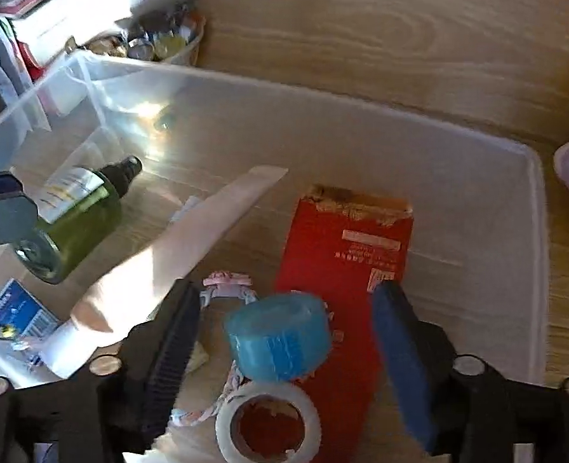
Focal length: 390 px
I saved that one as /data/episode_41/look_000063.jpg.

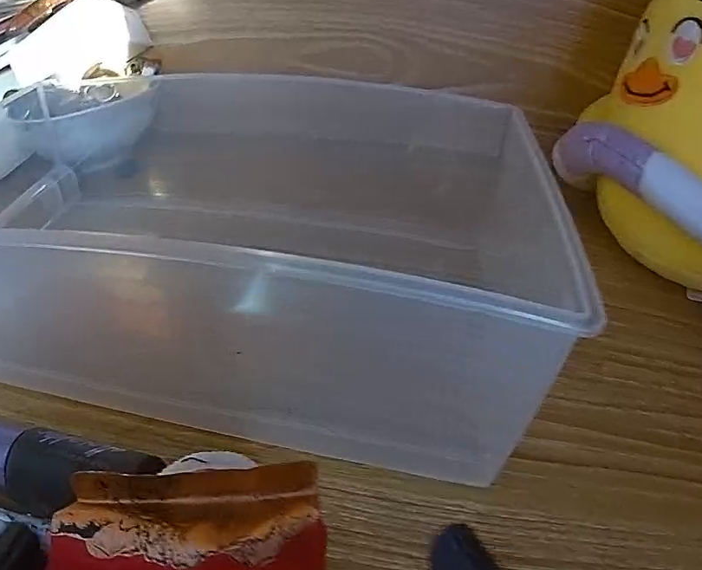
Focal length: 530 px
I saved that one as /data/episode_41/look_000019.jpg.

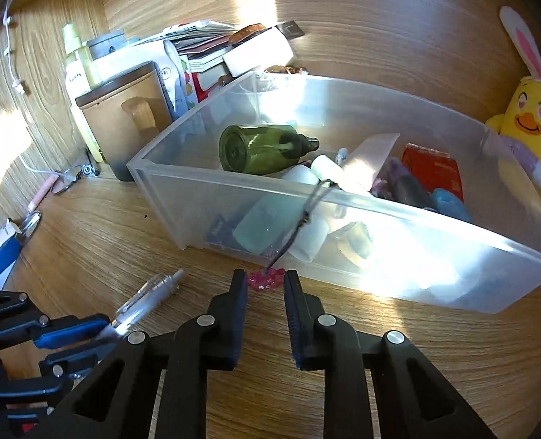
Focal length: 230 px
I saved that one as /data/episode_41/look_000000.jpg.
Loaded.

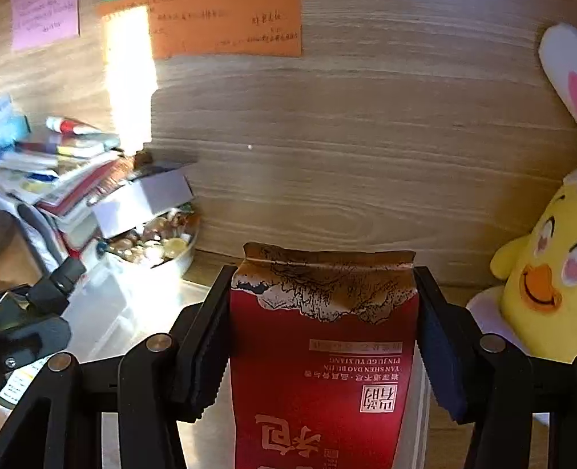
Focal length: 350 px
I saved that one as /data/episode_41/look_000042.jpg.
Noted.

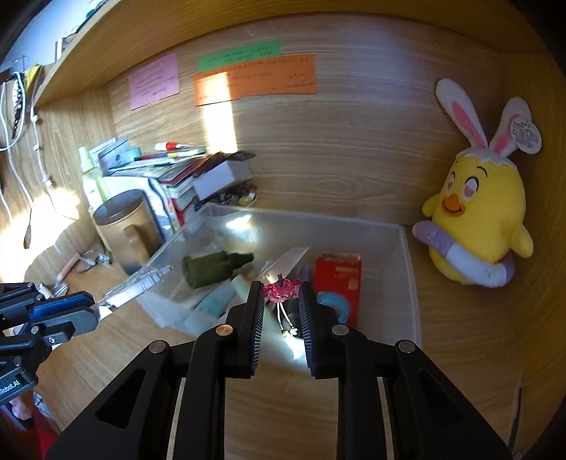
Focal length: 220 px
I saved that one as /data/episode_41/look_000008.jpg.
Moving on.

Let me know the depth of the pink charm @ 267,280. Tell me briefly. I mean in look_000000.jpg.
I'd estimate 13.5cm.
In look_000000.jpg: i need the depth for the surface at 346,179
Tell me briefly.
It's 13.5cm away.
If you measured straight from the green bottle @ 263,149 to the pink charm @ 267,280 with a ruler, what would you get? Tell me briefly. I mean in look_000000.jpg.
I get 8.6cm.
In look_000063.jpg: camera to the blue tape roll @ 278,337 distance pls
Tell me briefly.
Looks like 13.4cm.
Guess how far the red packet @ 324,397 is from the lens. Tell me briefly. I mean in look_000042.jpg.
It's roughly 9.5cm from the lens.
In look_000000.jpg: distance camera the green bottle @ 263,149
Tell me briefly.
I'd say 14.9cm.
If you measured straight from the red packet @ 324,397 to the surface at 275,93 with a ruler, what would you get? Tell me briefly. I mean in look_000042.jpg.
It's about 23.6cm.
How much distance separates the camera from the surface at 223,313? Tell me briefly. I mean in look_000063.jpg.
Estimated at 18.0cm.
